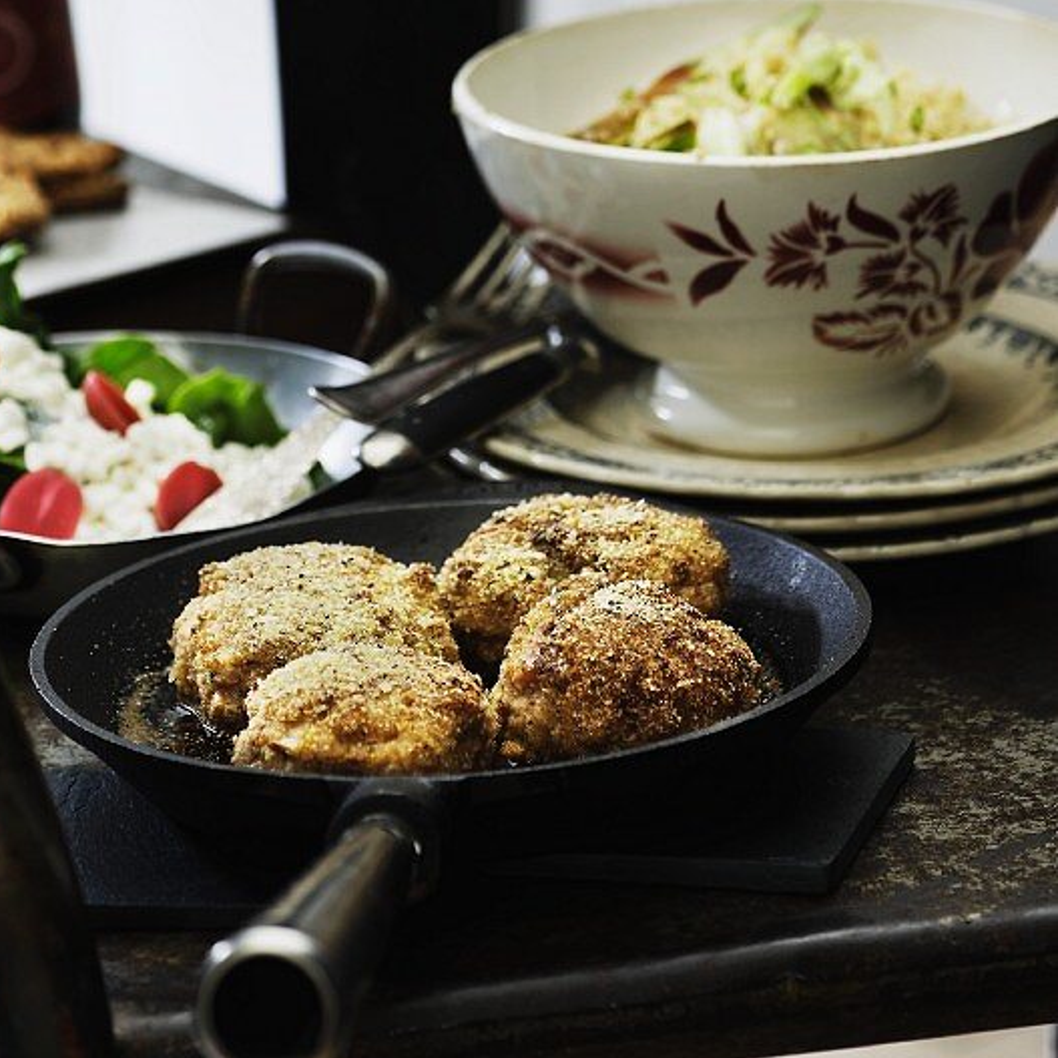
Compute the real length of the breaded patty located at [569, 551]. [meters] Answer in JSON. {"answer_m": 0.062}
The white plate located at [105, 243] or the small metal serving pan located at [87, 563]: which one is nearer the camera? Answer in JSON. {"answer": "small metal serving pan"}
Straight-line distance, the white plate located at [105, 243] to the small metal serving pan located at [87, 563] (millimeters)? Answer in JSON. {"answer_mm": 324}
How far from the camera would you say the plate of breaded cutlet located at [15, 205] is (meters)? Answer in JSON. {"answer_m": 1.259}
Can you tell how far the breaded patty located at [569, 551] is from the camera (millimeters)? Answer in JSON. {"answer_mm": 896}
